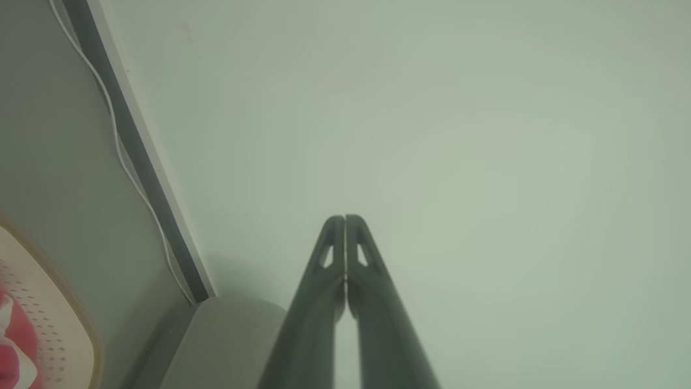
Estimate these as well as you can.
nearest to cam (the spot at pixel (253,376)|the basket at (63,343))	basket at (63,343)
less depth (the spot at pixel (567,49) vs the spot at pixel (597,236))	spot at pixel (567,49)
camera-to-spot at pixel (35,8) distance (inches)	20.0
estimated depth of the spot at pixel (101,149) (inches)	25.2
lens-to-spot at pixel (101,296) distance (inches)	24.2
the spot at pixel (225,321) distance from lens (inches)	28.3
